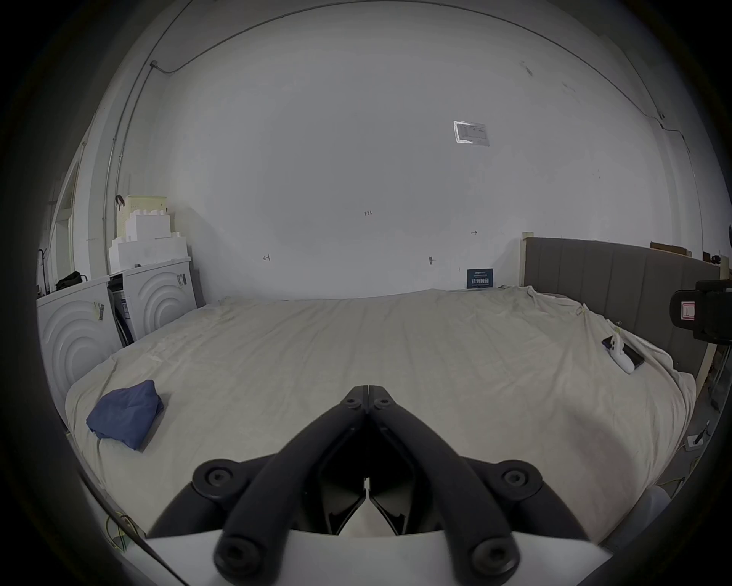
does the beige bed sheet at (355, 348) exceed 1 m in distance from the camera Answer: No.
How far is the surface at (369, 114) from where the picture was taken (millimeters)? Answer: Around 984 mm.
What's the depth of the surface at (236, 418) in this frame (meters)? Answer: Around 0.319 m.
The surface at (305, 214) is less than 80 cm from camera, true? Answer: No.
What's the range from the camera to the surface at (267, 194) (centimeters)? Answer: Around 113.6 cm.
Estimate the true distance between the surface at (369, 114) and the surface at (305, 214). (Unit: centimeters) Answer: Around 72.1 cm.
